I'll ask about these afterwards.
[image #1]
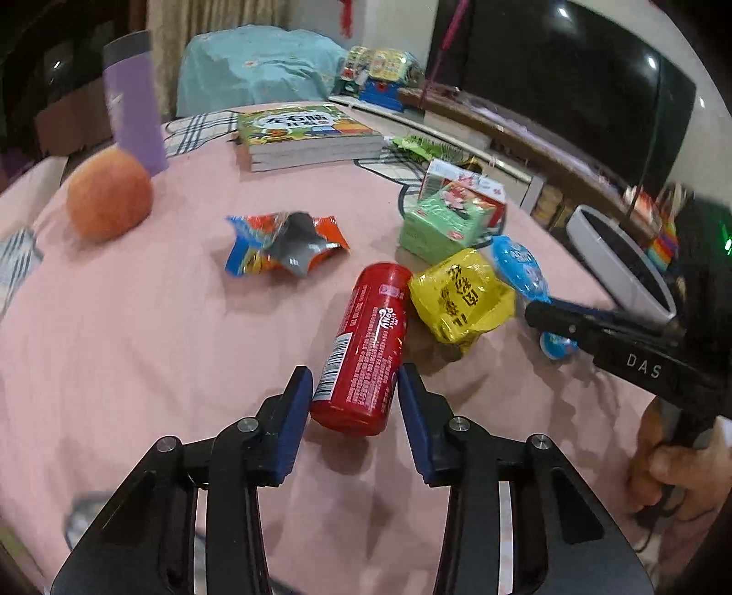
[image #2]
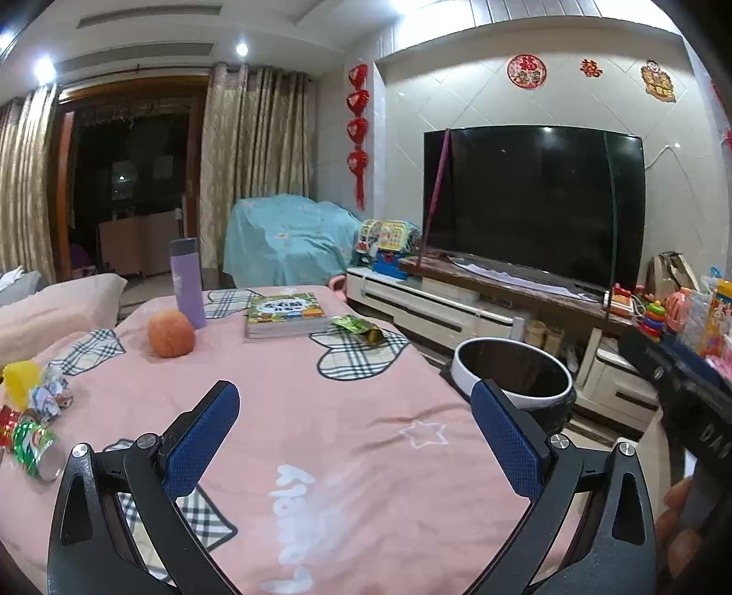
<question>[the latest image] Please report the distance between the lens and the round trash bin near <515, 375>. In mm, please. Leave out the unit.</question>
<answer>453</answer>
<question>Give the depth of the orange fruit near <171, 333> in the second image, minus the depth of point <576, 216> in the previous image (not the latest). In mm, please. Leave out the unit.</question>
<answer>174</answer>
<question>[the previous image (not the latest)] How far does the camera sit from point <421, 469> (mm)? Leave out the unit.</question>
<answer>71</answer>
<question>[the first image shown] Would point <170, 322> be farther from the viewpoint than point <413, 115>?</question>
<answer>No.</answer>
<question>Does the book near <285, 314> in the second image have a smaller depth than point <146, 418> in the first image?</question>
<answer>No.</answer>
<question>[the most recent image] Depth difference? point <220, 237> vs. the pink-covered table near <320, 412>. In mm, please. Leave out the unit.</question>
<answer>1956</answer>
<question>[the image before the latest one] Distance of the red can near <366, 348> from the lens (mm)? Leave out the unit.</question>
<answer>113</answer>
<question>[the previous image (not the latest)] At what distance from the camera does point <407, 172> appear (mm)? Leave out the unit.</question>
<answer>294</answer>
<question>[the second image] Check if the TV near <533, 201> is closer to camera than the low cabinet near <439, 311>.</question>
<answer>Yes.</answer>
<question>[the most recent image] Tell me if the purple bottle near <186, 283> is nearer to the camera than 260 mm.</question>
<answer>No.</answer>
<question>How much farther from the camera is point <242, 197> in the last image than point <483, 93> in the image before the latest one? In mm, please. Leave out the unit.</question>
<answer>1425</answer>
